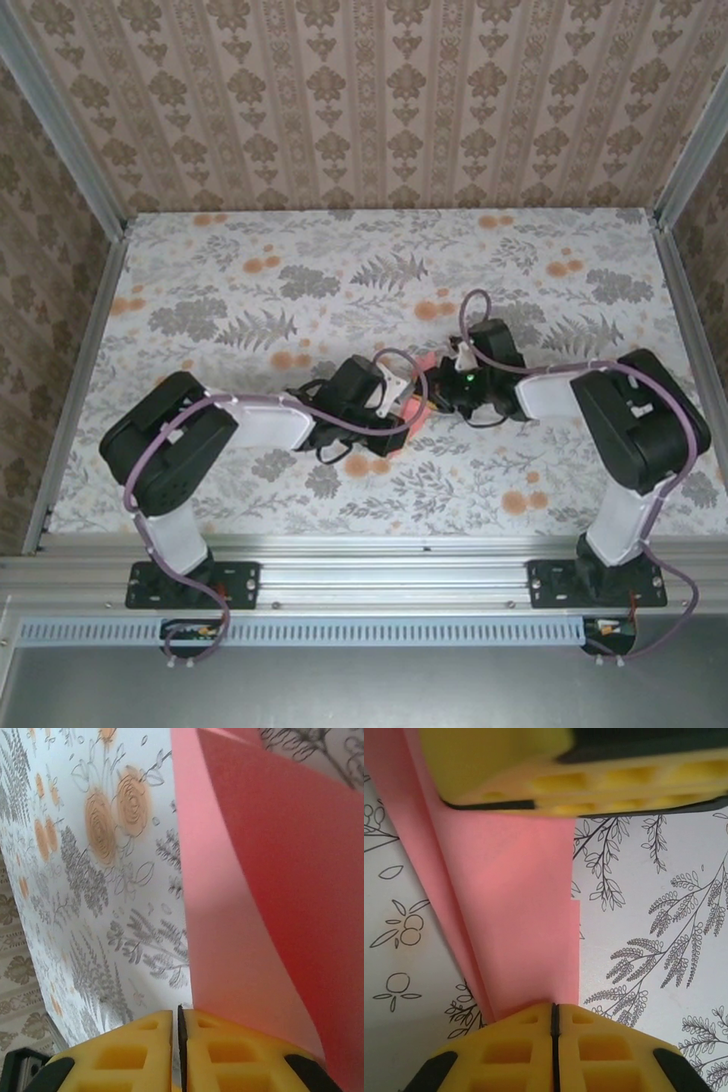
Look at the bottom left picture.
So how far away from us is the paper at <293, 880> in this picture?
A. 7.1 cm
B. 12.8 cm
A
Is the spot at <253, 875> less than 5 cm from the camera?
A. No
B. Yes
A
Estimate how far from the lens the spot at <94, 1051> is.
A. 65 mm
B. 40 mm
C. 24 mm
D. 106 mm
A
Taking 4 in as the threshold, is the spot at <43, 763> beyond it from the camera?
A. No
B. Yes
B
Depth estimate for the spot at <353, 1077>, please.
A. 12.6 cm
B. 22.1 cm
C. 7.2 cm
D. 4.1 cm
C
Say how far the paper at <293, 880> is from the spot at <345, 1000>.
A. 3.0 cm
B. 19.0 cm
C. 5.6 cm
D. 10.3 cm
A
